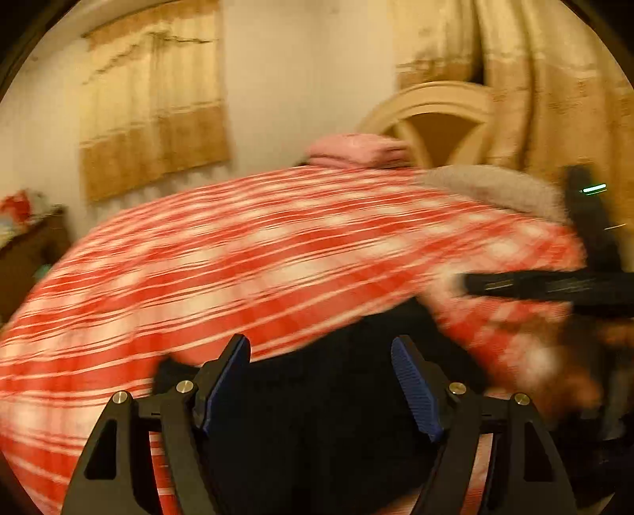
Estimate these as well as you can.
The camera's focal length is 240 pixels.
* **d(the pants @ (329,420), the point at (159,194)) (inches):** 92.5
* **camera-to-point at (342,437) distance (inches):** 5.8
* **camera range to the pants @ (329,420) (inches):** 6.3
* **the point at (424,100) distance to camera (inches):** 40.3
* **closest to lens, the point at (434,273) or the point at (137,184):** point at (434,273)
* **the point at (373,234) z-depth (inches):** 18.9
